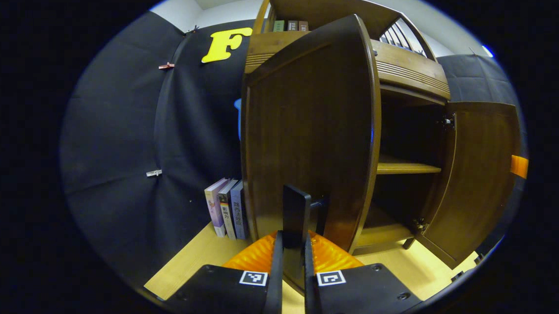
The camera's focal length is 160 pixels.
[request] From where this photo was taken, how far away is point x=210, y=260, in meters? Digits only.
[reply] 0.395
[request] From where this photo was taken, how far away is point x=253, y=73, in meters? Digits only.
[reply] 0.277
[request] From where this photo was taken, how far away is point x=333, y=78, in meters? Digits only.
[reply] 0.126
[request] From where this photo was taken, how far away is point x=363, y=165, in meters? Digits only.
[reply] 0.114
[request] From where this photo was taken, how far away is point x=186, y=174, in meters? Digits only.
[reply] 0.794
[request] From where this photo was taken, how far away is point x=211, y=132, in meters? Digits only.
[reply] 0.760
